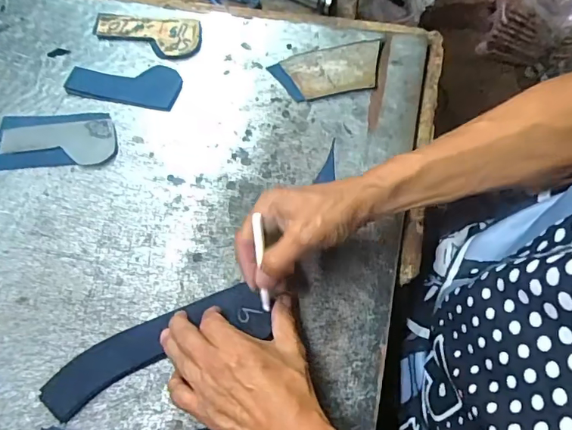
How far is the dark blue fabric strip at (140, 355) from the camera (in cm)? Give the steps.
Endpoints: (40, 399), (261, 307)
Physical size ≈ 22.1 cm
Apparent size = √((261 - 40)² + (399 - 307)²) = 239 px
Focal length ≈ 460 px
Distance from the camera = focal length · physical size / apparent size = 460 · 22.1 / 239 = 42.5 cm
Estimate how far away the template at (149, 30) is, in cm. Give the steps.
Endpoints: (94, 33), (201, 40)
Physical size ≈ 13.4 cm
Apparent size = √((201 - 94)² + (40 - 33)²) = 107 px
Distance from the camera = focal length · physical size / apparent size = 460 · 13.4 / 107 = 57.6 cm
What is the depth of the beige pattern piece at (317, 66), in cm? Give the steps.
Endpoints: (267, 69), (381, 46)
Physical size ≈ 13.6 cm
Apparent size = √((381 - 267)² + (69 - 46)²) = 116 px
Distance from the camera = focal length · physical size / apparent size = 460 · 13.6 / 116 = 53.9 cm
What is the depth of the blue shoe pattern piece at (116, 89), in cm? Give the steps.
Endpoints: (70, 72), (180, 91)
Physical size ≈ 13.2 cm
Apparent size = √((180 - 70)² + (91 - 72)²) = 112 px
Distance from the camera = focal length · physical size / apparent size = 460 · 13.2 / 112 = 54.2 cm
